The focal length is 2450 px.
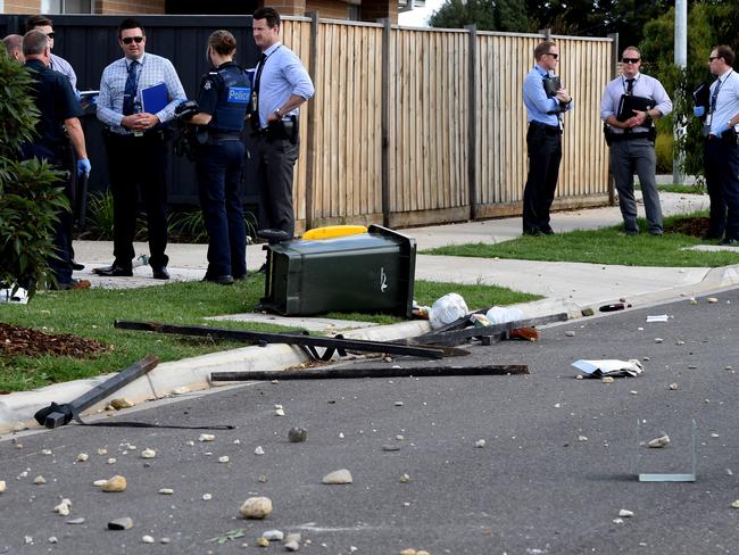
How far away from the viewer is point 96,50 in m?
25.4

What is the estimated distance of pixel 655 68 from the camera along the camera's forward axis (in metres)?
50.1

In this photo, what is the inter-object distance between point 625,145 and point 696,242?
1.49 meters

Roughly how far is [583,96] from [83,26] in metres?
9.11

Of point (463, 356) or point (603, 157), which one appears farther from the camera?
point (603, 157)

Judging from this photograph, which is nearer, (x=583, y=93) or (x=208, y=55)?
(x=208, y=55)

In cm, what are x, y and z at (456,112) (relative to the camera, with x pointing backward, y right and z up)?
(-2921, 104, 197)

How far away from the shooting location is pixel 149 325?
1518 cm

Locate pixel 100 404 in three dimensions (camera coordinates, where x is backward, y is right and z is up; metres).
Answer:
(-12.77, -1.40, -0.66)

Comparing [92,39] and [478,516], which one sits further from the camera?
[92,39]

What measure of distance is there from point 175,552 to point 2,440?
131 inches

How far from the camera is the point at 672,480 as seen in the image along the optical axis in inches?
392

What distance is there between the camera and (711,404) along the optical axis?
12.6 m

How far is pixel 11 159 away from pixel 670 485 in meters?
5.67

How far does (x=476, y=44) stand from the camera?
2958 centimetres

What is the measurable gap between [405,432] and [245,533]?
2891 millimetres

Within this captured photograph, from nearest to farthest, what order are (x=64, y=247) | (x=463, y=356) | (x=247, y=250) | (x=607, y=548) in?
1. (x=607, y=548)
2. (x=463, y=356)
3. (x=64, y=247)
4. (x=247, y=250)

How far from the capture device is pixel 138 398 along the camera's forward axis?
13204mm

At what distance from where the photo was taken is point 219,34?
19.0 meters

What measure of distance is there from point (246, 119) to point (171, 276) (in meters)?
1.64

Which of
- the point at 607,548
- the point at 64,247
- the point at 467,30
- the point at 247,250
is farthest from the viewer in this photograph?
the point at 467,30

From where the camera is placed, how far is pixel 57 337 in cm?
1438

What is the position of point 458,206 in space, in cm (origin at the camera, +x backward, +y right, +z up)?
(-2960, 108, 86)
